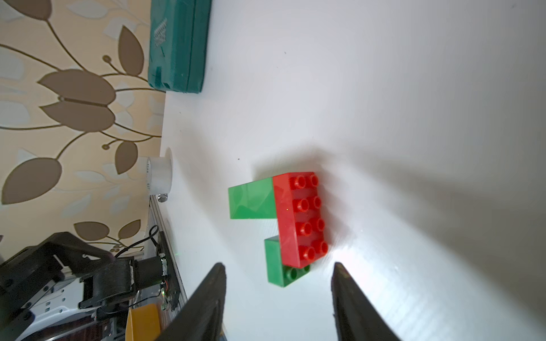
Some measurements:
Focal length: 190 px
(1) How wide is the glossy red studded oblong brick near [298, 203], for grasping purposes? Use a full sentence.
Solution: Edge to edge, the glossy red studded oblong brick near [298, 203] spans 3.4 cm.
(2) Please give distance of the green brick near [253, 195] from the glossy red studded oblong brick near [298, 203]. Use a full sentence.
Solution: The distance of the green brick near [253, 195] from the glossy red studded oblong brick near [298, 203] is about 4.8 cm.
